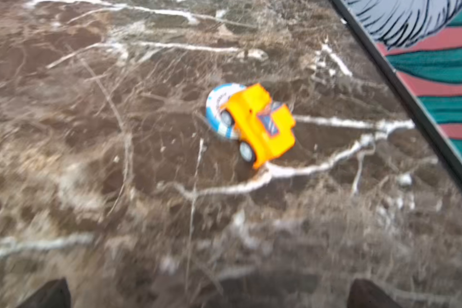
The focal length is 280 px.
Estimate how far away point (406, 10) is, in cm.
30.4
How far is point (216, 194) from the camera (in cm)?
16.2
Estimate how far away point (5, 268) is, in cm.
12.8
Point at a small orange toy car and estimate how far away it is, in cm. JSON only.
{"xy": [263, 121], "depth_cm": 16.0}
